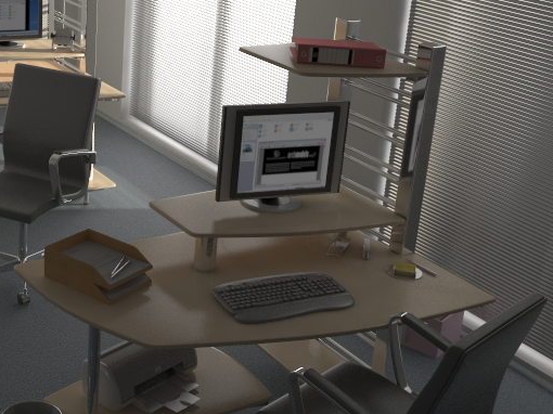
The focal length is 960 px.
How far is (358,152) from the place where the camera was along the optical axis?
13.1ft

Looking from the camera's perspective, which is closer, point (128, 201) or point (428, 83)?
point (428, 83)

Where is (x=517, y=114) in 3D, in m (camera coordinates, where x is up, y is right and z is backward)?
(0.42, 1.08, -4.45)

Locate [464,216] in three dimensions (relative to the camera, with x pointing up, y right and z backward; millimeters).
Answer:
(-42, 910, -4797)

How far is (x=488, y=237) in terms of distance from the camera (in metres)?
4.70

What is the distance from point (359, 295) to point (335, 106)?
723 mm

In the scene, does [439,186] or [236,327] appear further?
[439,186]

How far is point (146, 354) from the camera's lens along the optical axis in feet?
11.6

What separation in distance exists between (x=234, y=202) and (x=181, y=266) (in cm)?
37

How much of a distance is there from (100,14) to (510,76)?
3.93 metres

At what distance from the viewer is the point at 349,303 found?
338 cm

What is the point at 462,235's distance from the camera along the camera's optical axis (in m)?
4.83

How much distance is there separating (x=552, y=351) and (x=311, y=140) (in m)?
1.65

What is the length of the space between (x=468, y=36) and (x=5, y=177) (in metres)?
2.39

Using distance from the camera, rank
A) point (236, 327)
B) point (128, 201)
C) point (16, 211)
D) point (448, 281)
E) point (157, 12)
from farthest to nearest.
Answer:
point (157, 12) > point (128, 201) > point (16, 211) > point (448, 281) > point (236, 327)

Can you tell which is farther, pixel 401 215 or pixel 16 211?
pixel 16 211

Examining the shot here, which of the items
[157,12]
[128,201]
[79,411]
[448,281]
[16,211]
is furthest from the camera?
[157,12]

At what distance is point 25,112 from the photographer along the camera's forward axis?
15.7 feet

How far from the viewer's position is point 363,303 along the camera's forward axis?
3.42 meters

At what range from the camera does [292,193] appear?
373 cm

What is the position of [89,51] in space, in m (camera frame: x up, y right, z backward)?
(0.96, -1.15, -5.80)

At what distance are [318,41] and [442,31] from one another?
49.2 inches

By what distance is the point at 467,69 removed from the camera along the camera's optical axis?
4.63 m
